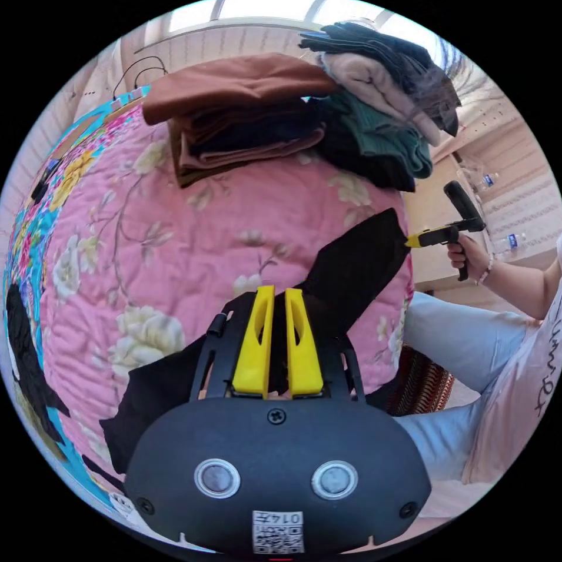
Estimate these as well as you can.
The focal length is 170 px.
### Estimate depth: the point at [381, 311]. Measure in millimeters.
280

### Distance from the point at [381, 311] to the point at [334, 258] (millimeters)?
140

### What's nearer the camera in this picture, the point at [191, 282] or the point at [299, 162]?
point at [191, 282]

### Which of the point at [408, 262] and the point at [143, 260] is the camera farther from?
point at [408, 262]

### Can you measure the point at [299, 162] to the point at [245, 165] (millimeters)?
112

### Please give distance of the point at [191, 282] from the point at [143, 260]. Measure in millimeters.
97

